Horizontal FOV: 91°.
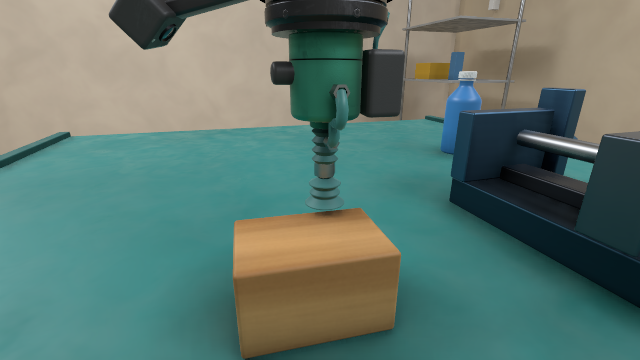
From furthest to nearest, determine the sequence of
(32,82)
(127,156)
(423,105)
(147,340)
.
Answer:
(423,105) → (32,82) → (127,156) → (147,340)

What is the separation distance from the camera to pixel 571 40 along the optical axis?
227.8 centimetres

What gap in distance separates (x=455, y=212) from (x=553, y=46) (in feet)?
9.40

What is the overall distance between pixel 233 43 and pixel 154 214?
2801 mm

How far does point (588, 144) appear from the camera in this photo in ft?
0.81

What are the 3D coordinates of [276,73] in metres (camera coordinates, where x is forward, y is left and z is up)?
(0.162, 0.022, 0.055)

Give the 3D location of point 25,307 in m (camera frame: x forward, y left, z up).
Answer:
(0.184, 0.172, -0.075)

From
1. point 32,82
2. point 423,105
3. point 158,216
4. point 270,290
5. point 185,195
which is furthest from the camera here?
point 423,105

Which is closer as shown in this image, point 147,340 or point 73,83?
point 147,340

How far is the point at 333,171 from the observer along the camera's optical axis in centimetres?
19.0

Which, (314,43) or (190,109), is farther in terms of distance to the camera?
(190,109)

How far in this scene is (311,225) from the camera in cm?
17.9

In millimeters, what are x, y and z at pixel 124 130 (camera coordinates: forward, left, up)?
(2711, 1684, 426)

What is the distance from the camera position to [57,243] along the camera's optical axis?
0.25 meters

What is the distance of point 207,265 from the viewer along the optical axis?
0.22 metres

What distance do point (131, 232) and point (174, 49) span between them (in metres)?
2.83

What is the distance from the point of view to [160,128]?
9.151ft

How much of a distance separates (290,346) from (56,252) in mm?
206

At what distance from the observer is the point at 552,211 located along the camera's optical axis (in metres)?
0.24

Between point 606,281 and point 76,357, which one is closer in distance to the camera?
point 76,357

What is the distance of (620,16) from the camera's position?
199.2 centimetres

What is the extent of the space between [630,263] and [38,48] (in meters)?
3.34

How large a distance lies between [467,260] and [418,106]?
3517 mm
